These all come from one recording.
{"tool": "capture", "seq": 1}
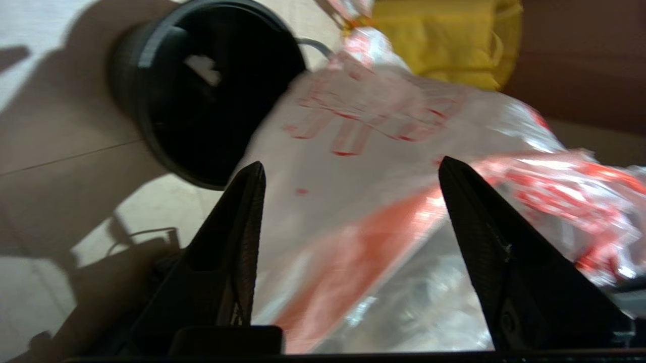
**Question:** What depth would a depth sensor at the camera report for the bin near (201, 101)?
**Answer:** 62.3 centimeters

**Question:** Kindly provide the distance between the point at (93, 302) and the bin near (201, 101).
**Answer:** 45.1 centimeters

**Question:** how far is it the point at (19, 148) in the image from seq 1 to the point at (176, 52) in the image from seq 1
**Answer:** 28.3 centimeters

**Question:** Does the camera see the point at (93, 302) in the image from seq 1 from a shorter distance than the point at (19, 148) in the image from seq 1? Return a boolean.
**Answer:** False

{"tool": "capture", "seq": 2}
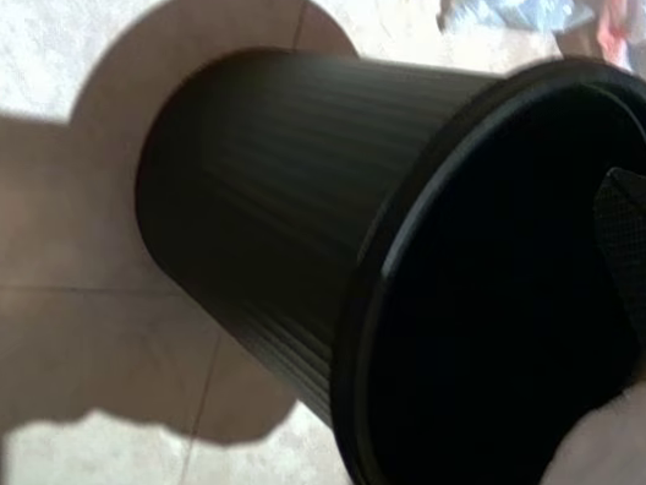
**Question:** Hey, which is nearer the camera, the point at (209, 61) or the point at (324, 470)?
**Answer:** The point at (209, 61)

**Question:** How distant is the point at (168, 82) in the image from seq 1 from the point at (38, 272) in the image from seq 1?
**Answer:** 39.8 centimeters

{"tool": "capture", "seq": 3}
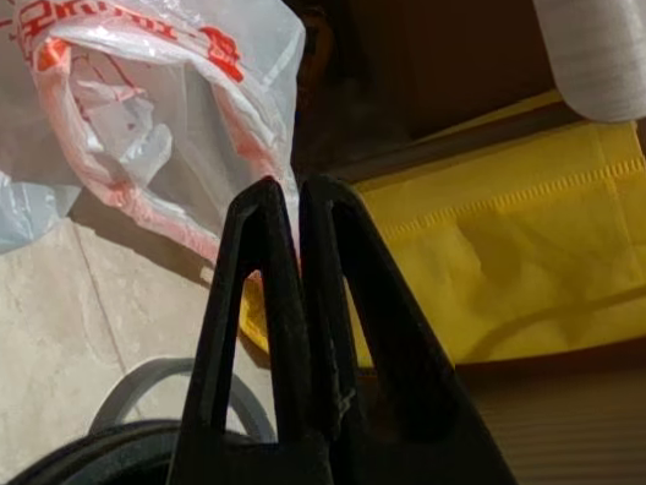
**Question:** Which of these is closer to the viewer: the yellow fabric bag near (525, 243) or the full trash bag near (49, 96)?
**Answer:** The full trash bag

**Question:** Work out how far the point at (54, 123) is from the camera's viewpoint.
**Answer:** 39.7 centimeters

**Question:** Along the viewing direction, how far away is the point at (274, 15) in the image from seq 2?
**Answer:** 59.0 centimeters

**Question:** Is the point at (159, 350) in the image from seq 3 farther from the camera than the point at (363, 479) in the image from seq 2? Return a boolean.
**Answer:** True

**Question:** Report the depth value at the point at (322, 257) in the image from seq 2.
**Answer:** 37.6 centimeters

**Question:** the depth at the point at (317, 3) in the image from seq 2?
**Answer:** 61.3 centimeters

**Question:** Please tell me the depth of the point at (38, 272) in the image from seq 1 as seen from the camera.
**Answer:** 56.2 centimeters

